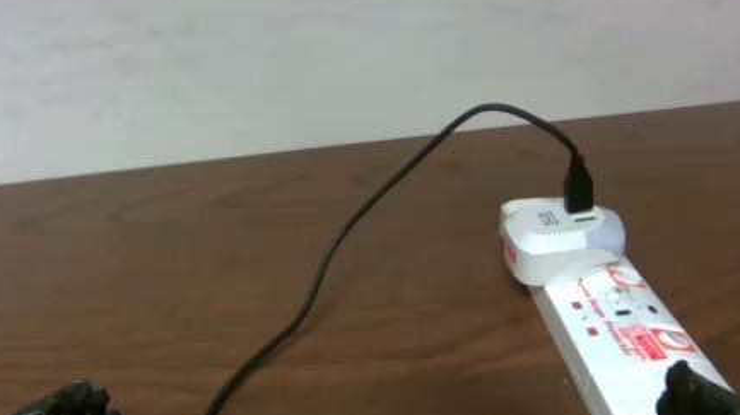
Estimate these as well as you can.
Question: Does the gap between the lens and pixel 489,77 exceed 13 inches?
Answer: Yes.

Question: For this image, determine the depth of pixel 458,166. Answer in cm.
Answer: 55.0

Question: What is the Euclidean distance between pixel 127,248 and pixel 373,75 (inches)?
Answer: 11.7

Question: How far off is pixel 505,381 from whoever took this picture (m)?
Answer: 0.309

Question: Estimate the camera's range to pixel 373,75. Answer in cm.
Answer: 59.0

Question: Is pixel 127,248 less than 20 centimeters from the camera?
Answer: No.

